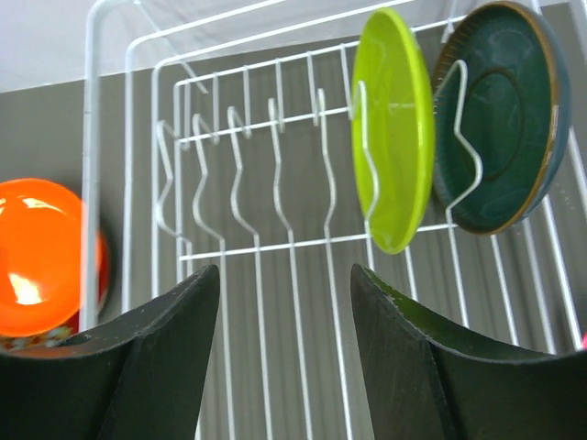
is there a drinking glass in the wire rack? No, none there.
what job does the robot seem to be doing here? It looks like it's loading or unloading plates in a dish rack.
How far is the dish rack at <91, 138> from me, looking through this camera, in m? A rough figure will do. 0.38
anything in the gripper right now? No, the jaws are open with nothing visible between them but the rack behind.
